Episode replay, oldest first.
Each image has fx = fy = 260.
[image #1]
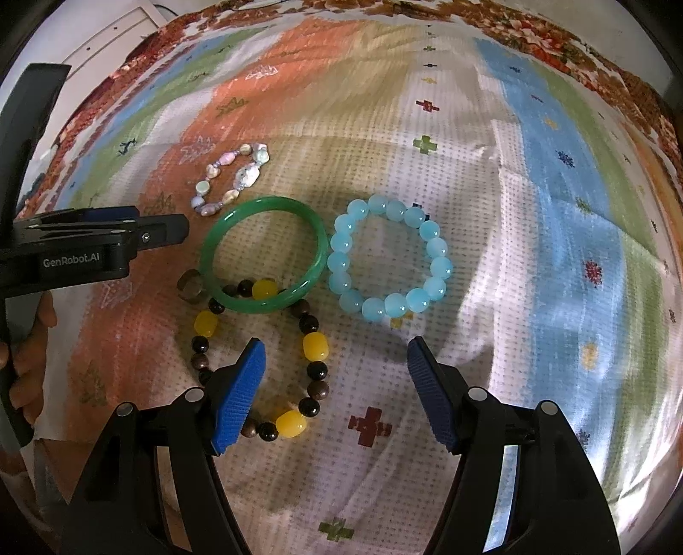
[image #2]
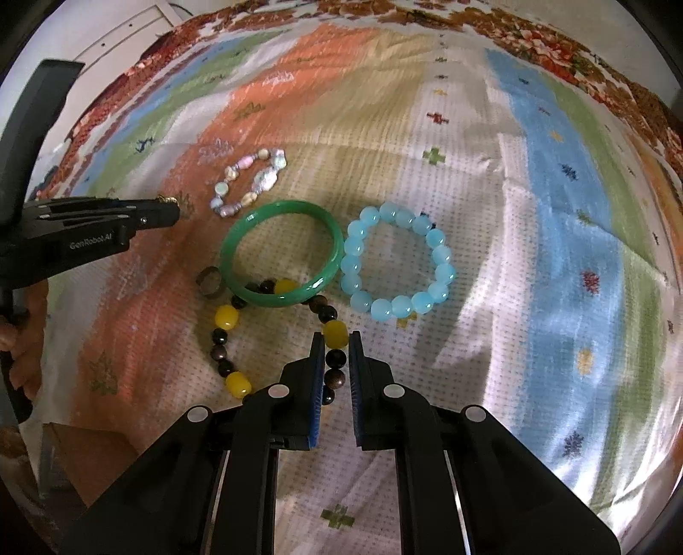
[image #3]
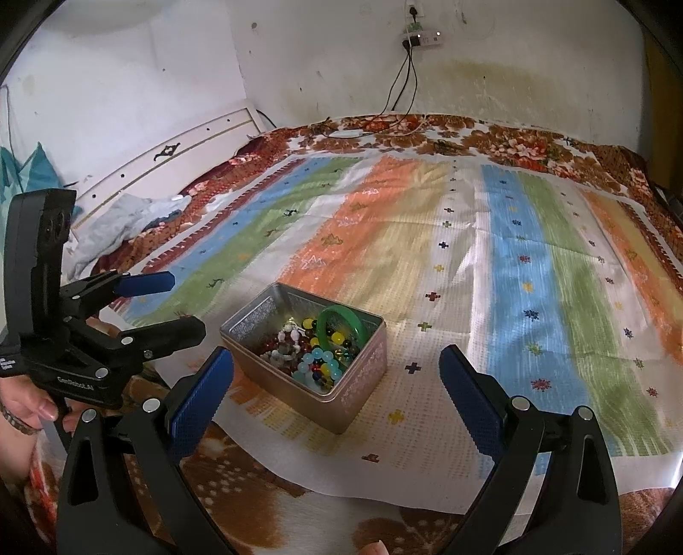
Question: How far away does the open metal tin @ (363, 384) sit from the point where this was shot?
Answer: I'd say 21.2 cm.

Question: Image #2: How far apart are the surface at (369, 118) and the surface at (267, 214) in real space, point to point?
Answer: It's about 12.4 cm.

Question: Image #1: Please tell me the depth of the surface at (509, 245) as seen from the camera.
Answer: 13.1 cm or so.

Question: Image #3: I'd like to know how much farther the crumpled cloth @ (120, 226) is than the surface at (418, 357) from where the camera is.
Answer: Looks like 34.4 cm.

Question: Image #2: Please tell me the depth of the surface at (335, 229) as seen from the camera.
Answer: Roughly 15.3 cm.

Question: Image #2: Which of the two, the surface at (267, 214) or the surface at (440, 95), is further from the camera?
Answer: It would be the surface at (440, 95).

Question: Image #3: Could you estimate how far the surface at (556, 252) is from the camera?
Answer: The camera is 34.3 cm from the surface at (556, 252).

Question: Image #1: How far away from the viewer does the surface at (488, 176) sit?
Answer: Around 14.7 cm.

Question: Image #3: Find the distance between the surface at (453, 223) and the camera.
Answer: Maybe 43.9 cm.

